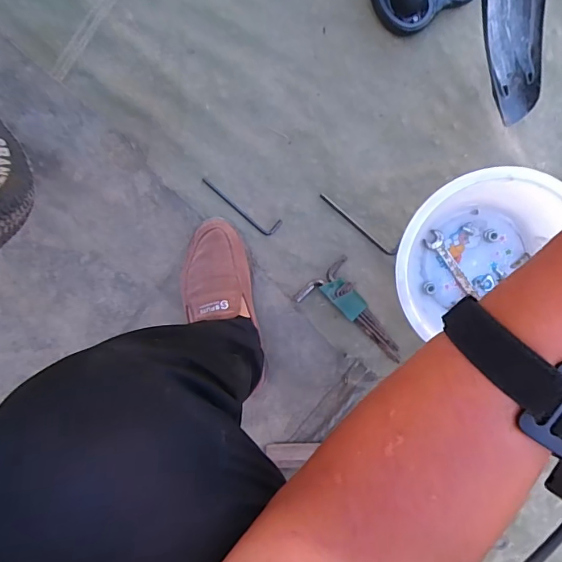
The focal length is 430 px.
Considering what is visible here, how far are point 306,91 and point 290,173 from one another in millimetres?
111

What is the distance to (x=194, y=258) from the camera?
582 mm

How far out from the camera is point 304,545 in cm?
18.2

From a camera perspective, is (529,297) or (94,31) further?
(94,31)

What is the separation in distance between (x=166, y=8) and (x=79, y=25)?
0.381 ft

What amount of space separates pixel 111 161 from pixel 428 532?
0.570 meters

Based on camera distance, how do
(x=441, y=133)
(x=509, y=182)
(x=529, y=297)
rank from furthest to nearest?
1. (x=441, y=133)
2. (x=509, y=182)
3. (x=529, y=297)

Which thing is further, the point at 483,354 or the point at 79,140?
the point at 79,140

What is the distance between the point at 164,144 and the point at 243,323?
0.270m

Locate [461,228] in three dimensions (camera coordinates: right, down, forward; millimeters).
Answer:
(256, -74, 604)

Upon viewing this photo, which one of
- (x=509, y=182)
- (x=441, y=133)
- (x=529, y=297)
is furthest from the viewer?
(x=441, y=133)

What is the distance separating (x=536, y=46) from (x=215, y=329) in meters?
0.486

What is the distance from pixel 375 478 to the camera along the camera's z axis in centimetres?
18.9

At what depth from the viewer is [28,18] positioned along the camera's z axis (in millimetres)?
551

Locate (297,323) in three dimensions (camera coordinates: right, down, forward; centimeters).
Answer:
(2.4, 6.4, 63.4)

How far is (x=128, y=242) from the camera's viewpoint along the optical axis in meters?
0.607

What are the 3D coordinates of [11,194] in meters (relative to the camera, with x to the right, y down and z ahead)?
(-0.252, -0.081, 0.397)

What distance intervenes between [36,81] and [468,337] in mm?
618

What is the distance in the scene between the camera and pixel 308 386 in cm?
64.6

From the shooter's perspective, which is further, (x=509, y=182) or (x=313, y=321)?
(x=313, y=321)

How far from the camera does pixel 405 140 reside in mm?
587

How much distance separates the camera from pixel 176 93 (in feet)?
1.861

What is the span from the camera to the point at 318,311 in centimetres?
63.3
